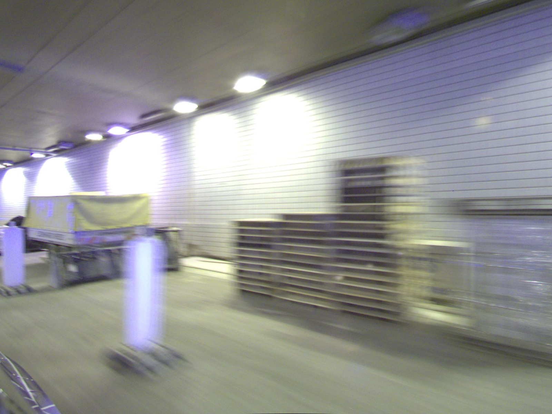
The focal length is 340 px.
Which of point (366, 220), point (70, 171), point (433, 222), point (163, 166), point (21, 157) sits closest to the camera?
point (366, 220)

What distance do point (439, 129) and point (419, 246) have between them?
2387 millimetres

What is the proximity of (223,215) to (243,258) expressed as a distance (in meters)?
1.41

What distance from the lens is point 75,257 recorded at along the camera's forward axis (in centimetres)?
767

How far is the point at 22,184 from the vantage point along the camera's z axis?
2129cm

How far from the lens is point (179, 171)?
11.0 metres

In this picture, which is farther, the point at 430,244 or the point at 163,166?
the point at 163,166

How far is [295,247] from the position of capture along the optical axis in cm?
554

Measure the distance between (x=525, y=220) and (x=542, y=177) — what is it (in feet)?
7.61

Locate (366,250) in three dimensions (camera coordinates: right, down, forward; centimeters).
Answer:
(115, 54, 433)

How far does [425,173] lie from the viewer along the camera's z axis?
5898mm

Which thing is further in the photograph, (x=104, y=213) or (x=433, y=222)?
(x=104, y=213)

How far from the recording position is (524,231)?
3.09 m

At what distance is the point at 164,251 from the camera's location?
324 inches

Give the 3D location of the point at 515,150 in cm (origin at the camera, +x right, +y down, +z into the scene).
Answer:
(357, -81, 495)

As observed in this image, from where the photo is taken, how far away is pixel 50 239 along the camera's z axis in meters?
9.33

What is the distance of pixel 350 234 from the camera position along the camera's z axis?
15.8ft

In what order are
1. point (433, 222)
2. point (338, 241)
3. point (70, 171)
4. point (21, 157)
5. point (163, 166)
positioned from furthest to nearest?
point (21, 157) → point (70, 171) → point (163, 166) → point (433, 222) → point (338, 241)

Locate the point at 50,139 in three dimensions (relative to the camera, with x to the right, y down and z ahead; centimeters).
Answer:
(-929, -268, 1468)

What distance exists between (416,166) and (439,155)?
430 mm

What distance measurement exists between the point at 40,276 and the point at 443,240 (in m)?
8.87

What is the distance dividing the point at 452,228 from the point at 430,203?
1.10 metres
